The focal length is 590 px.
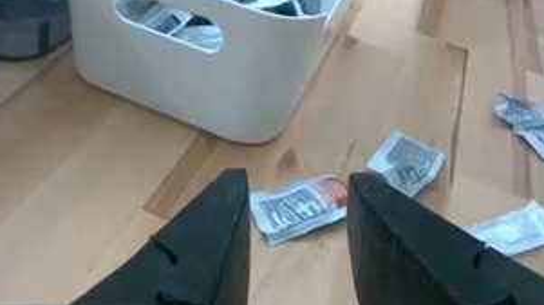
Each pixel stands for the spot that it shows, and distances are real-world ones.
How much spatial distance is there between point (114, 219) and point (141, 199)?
17 millimetres

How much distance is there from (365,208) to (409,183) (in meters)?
0.232

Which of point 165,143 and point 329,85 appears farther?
point 329,85

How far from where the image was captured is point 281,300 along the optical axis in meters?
0.245

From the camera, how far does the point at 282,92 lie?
297mm

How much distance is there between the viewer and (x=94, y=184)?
0.899ft

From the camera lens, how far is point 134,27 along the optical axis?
0.944 ft

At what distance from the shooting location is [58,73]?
12.96 inches

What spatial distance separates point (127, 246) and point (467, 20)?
1.191ft

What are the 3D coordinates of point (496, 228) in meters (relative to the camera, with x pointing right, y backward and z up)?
(0.114, -0.307, -0.038)

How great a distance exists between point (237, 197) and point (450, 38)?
1.340 ft

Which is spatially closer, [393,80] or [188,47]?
[188,47]

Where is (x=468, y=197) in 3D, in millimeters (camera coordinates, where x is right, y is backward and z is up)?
(106, -323, -24)

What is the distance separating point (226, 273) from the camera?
0.072m

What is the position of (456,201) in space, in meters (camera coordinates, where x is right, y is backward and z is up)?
(0.097, -0.318, -0.025)

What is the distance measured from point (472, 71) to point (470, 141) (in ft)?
0.291

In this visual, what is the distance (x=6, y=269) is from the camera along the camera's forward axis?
0.760ft

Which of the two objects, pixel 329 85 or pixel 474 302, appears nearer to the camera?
pixel 474 302

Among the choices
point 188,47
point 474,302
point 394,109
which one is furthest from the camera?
point 394,109

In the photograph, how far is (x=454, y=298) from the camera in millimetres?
66

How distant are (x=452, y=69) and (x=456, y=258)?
374mm

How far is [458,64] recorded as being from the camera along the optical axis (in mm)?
430

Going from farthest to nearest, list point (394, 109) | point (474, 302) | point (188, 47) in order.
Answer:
point (394, 109) → point (188, 47) → point (474, 302)
